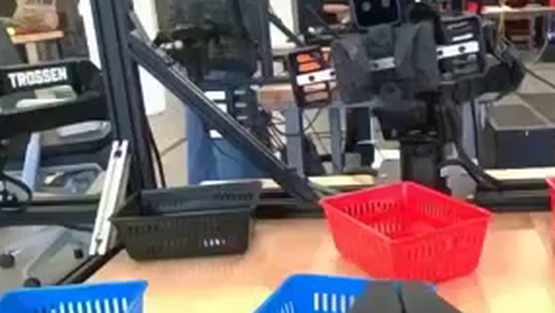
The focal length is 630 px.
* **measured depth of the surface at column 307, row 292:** 458 mm
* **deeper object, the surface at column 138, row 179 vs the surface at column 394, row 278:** the surface at column 138, row 179
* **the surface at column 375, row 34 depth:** 596 mm
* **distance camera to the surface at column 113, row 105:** 809 mm
